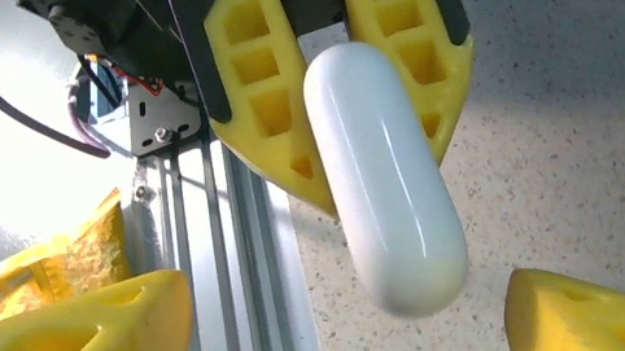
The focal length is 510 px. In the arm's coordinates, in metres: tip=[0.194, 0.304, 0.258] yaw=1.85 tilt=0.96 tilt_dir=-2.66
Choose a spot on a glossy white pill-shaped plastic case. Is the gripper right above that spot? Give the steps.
Glossy white pill-shaped plastic case: at (403, 228)
Where the gripper would land: (355, 298)
Gap right in the image ≈ 0.012 m
Gap up in the image ≈ 0.011 m
Image right, in the arm's axes = (cos(yaw), sin(yaw)) = (cos(1.85), sin(1.85)) = (-0.276, 0.961)
Image up, in the arm's axes = (-sin(yaw), cos(yaw)) = (-0.961, -0.276)
Move = gap right × image right + gap up × image up = 0.012 × (-0.276, 0.961) + 0.011 × (-0.961, -0.276) = (-0.014, 0.008) m
New position = tip + move = (0.194, 0.304) + (-0.014, 0.008) = (0.180, 0.312) m
Length of the move = √((-0.014)² + 0.008²) = 0.016 m
Lined up (within 0.02 m)? 0.016 < 0.02, so yes
